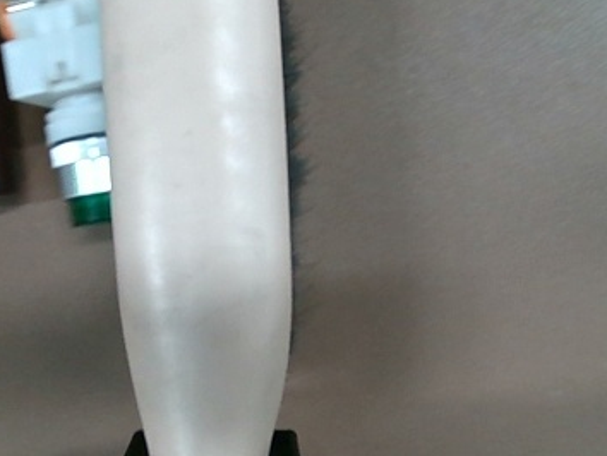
From this vantage point, how far off is the surface at (x=91, y=179), in centimetres? No need to be exact.
Answer:
16 cm.
From where this photo was taken, how far away is the surface at (x=443, y=444), in centimetres? No need to be exact.
Answer:
18 cm.
Depth reading at the surface at (x=199, y=66), in centimetres? No need to be exact.
Answer:
13 cm.
What's nearer the camera in this picture, the surface at (x=256, y=283) or the surface at (x=54, y=312)?
Answer:
The surface at (x=256, y=283).
Please tell me the depth of the surface at (x=114, y=302) as seen from the camera. Report lengths in centimetres. No need to be exact.
Answer:
19 cm.
